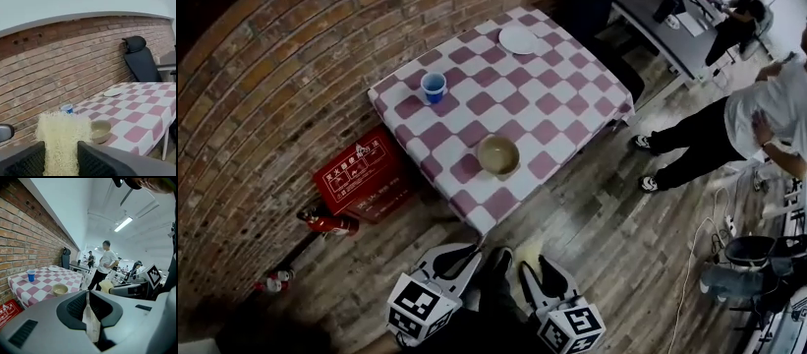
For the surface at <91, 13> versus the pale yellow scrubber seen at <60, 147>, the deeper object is the surface at <91, 13>.
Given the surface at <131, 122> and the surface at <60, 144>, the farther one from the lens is the surface at <131, 122>.
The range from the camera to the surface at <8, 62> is 61 cm.
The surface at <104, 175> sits 7 cm from the camera.
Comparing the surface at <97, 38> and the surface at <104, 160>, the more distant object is the surface at <97, 38>.
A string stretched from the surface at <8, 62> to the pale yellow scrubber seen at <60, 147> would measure 78 cm.
